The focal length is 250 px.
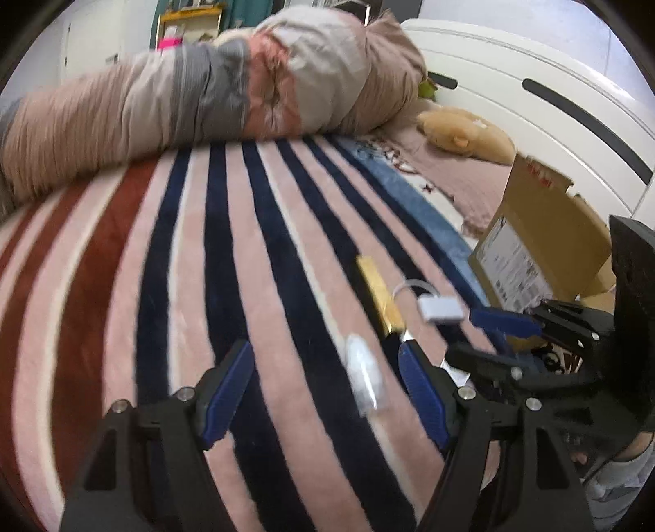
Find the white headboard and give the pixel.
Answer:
(532,102)

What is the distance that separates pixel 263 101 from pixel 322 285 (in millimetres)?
410

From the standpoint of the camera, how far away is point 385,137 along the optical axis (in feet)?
1.945

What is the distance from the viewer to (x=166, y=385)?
144mm

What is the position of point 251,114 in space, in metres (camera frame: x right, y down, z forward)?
(-0.149, -0.321, 0.406)

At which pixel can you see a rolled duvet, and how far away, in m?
(205,107), 0.341 m

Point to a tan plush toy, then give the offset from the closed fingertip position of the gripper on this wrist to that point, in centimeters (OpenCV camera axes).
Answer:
(463, 131), offset (28.4, -33.8, 27.1)

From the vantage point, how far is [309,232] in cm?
28.9

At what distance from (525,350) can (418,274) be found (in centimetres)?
17.0

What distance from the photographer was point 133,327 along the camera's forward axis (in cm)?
16.5

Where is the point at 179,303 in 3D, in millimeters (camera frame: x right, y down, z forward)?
(-129, 23, 193)

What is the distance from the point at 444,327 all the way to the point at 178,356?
24.4cm

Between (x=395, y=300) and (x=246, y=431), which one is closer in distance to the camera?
(x=246, y=431)

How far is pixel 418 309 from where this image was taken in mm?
241

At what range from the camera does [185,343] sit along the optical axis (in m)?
0.171

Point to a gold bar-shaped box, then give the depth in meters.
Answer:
[379,293], 0.227 meters

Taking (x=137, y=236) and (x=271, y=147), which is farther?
(x=271, y=147)

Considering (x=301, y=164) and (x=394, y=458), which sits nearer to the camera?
(x=394, y=458)

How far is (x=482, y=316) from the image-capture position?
0.528 feet

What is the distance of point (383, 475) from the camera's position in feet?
0.433

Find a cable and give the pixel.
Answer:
(440,309)

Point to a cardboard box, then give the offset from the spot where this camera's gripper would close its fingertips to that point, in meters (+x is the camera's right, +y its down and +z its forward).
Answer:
(532, 242), offset (0.216, -0.071, 0.065)

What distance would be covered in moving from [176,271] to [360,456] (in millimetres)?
227
